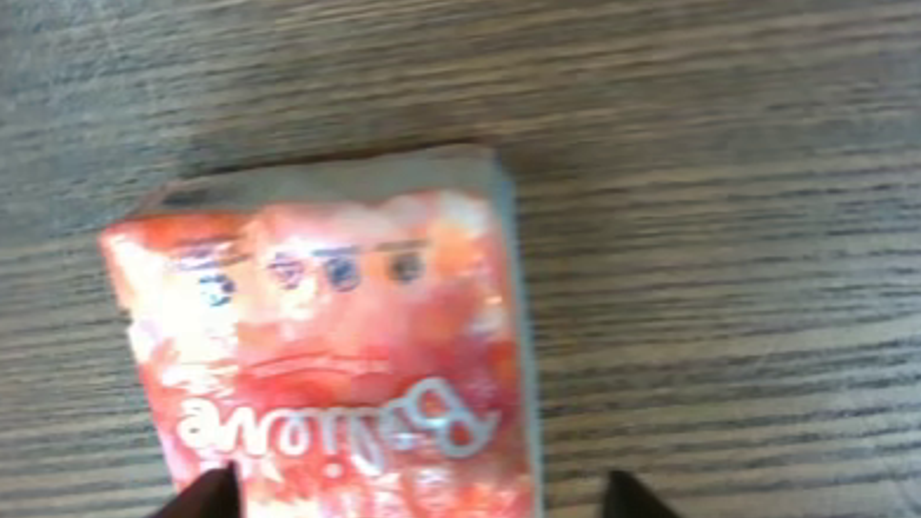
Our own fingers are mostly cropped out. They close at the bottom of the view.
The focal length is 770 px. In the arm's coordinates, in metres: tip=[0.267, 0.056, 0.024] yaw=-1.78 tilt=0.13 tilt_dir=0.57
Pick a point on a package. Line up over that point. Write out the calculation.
Package: pixel (319, 276)
Going straight down, the gripper lands at: (421, 478)
Offset right in the picture: about -0.014 m
Offset up in the picture: about 0.028 m
Picture right, in the arm's axes = (cos(yaw), sin(yaw)) = (cos(-1.78), sin(-1.78)) = (-0.208, -0.978)
Picture up, in the arm's axes = (-sin(yaw), cos(yaw)) = (0.978, -0.208)
Move = offset right * picture right + offset up * picture up = -0.014 * (-0.208, -0.978) + 0.028 * (0.978, -0.208) = (0.030, 0.008) m
Goal = tip + move = (0.267, 0.056) + (0.030, 0.008) = (0.297, 0.064) m
Length of the move = sqrt(0.030^2 + 0.008^2) = 0.031 m
Lined up before moving (within 0.02 m)? 0.031 >= 0.02, so no
